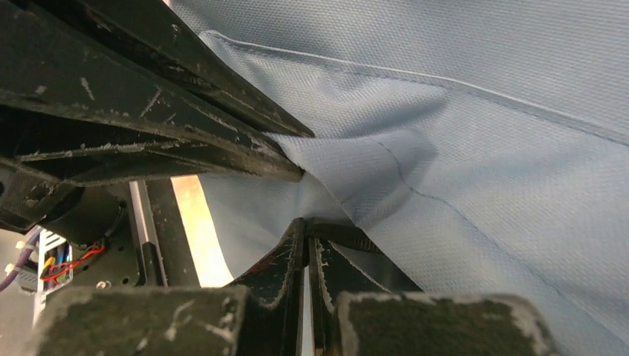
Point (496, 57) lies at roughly 0.098 metres from the camera.
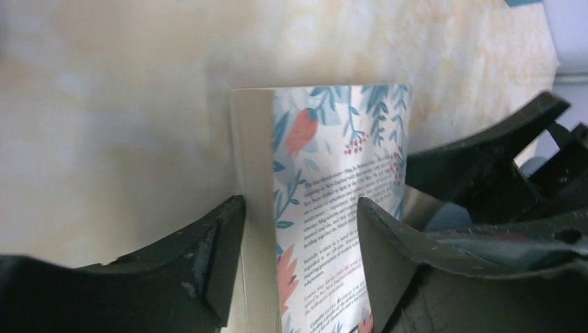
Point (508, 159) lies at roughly 0.215 metres from the camera.
